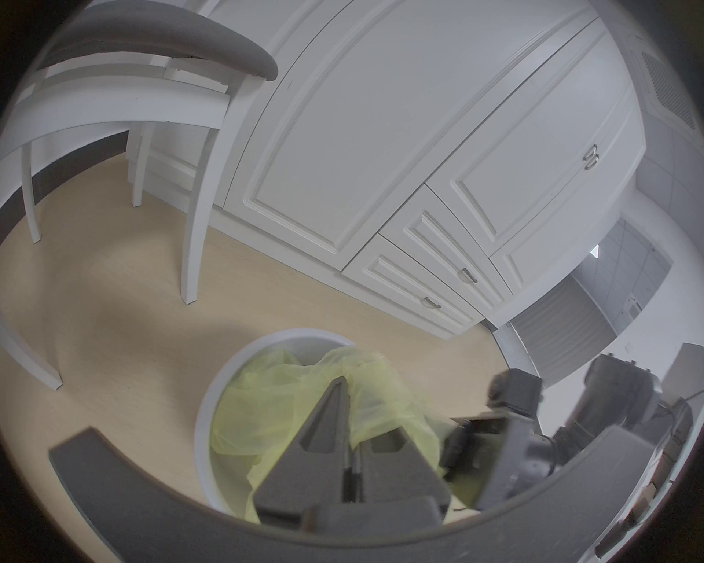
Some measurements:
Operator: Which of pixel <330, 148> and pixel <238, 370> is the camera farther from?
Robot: pixel <330, 148>
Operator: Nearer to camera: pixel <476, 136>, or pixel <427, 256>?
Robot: pixel <476, 136>
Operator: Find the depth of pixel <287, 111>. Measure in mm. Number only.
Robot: 306
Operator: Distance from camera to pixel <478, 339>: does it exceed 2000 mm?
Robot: No.
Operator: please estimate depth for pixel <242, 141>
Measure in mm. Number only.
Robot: 337
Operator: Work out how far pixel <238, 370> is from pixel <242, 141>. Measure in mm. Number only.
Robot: 471
